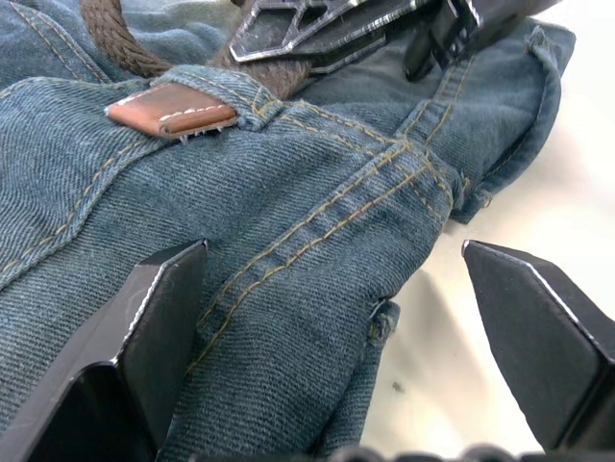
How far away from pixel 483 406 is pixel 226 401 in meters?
0.072

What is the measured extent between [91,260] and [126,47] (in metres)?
0.079

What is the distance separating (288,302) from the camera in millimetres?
92

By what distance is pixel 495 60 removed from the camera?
185 millimetres

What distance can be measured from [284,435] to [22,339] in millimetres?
60

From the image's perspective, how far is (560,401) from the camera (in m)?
0.065

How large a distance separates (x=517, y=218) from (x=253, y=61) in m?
0.120

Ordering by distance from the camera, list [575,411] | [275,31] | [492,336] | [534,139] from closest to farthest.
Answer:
[575,411] < [492,336] < [275,31] < [534,139]

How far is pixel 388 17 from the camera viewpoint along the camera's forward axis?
11.6 centimetres

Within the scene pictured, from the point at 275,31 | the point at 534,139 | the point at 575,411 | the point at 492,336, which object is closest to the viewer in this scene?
the point at 575,411

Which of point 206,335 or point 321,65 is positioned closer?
point 206,335

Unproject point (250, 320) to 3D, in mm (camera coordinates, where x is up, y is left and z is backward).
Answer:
(-22, 13, -91)

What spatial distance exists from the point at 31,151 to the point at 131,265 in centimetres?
4.2

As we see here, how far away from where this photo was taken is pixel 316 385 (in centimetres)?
8.4

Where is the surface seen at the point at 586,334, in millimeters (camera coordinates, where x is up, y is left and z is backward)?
(-17, -46, -61)

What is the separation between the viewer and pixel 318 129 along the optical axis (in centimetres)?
11.1

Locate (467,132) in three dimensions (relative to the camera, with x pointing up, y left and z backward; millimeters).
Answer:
(34, -57, -133)

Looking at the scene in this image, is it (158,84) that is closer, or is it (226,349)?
(226,349)

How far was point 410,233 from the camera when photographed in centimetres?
10.5

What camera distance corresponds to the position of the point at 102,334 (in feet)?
0.200

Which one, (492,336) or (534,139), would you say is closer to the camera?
(492,336)

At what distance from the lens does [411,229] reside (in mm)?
105

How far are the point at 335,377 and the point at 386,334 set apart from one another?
0.020m
